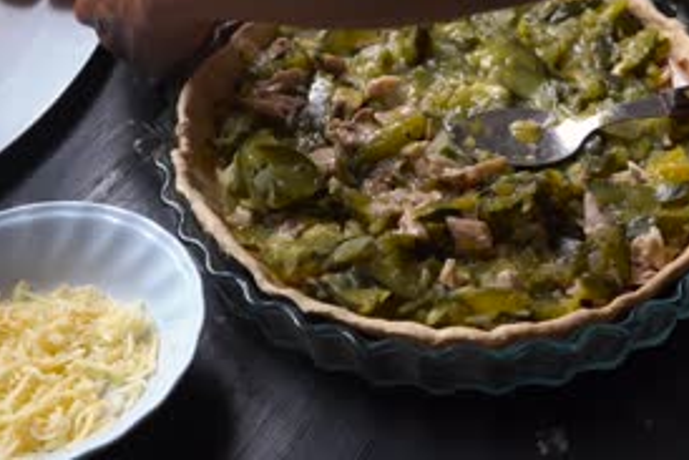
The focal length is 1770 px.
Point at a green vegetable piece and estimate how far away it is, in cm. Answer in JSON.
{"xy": [275, 174], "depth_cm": 81.6}
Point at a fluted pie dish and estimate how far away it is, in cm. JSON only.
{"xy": [438, 202], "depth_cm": 81.3}
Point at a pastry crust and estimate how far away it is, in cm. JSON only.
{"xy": [212, 197], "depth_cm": 83.0}
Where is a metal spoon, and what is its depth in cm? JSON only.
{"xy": [655, 106], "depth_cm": 84.6}
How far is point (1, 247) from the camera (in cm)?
77.3
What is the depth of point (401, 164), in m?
0.848
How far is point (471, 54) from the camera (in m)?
0.918
